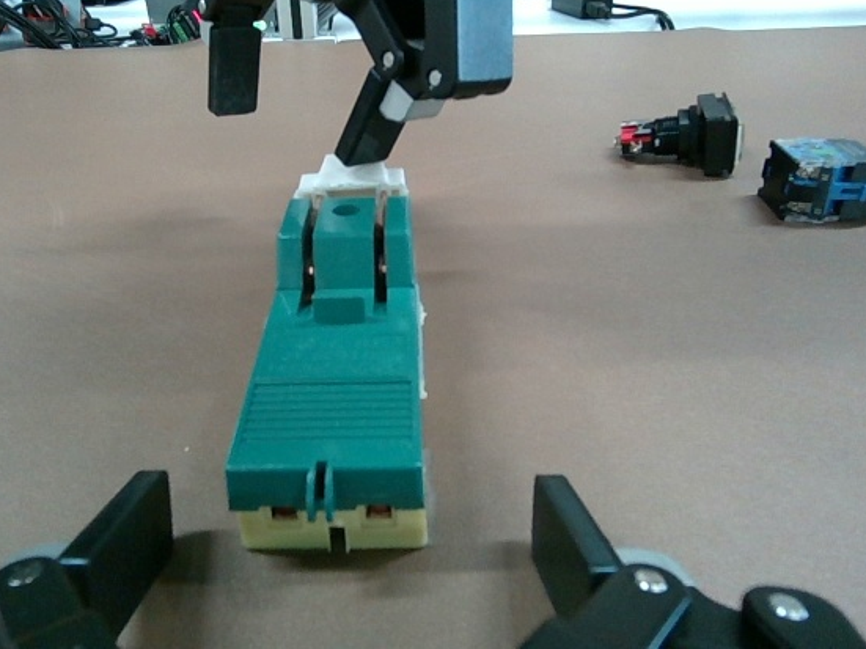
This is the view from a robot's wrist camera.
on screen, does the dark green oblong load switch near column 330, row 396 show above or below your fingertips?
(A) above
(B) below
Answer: (A)
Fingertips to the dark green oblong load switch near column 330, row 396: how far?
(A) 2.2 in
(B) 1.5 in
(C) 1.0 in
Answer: (B)
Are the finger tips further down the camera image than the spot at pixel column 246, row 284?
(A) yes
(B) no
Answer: (A)
